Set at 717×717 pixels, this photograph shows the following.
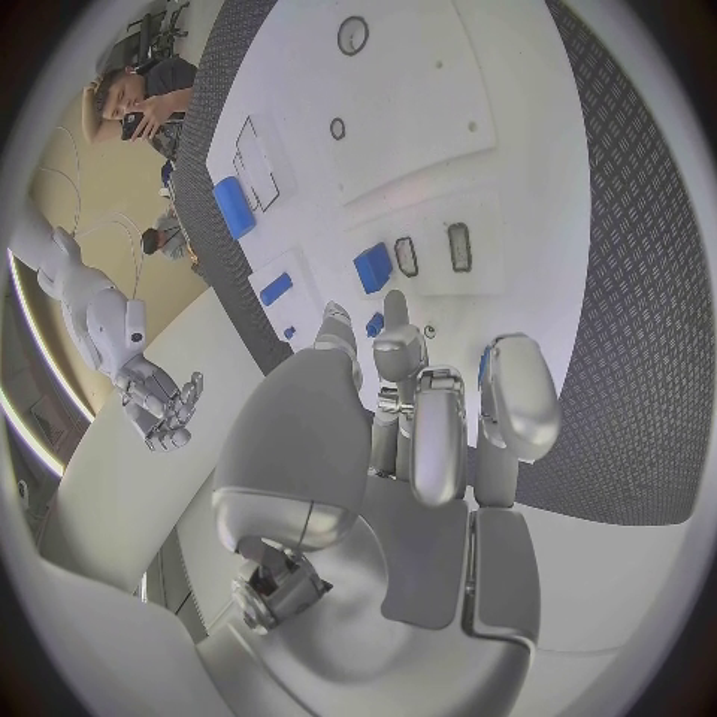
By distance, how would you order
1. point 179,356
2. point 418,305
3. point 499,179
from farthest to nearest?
1. point 179,356
2. point 418,305
3. point 499,179

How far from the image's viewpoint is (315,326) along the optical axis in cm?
25.3

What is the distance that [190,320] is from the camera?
1.08 m

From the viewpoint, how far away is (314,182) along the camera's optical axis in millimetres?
144

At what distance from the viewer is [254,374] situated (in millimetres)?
1435

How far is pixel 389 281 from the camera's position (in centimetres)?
15.9

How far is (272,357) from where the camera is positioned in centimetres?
48.9

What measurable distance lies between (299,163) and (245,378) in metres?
1.53

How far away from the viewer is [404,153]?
3.73 inches

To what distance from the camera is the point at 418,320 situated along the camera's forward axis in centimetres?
16.1

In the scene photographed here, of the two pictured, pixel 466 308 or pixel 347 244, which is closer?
pixel 466 308

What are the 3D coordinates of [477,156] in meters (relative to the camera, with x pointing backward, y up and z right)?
(-0.076, 0.084, 0.059)

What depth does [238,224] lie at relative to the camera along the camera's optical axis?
20.4 centimetres

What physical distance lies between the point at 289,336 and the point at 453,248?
0.24m

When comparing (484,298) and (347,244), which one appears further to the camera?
(347,244)

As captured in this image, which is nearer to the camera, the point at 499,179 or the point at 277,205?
the point at 499,179

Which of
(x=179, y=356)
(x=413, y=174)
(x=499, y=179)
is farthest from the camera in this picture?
(x=179, y=356)

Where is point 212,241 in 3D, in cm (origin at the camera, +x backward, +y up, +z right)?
(-34.3, 20.4, -32.3)

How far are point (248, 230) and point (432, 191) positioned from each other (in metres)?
0.24

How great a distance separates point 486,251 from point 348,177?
0.329 ft

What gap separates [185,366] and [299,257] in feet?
4.61

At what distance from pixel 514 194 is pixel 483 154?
23 millimetres

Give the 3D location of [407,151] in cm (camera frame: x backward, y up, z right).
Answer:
(-9.3, 9.6, 2.6)
